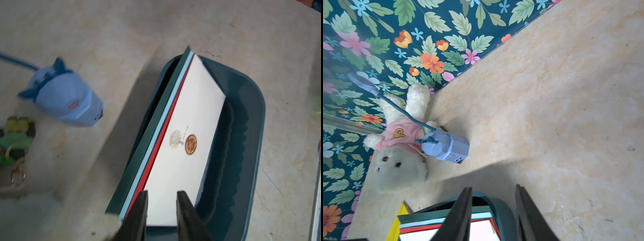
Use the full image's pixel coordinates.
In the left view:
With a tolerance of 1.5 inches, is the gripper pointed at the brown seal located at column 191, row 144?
no
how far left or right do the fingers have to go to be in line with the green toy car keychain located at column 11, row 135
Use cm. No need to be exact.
Close to 22 centimeters to the left.
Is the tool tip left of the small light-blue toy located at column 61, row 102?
no
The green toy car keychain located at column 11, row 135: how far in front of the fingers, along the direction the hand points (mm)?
105 millimeters ahead.
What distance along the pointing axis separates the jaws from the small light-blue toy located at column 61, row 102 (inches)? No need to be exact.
About 3 inches, forward only.
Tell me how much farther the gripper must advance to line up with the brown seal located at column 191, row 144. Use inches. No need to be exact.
Close to 4 inches.
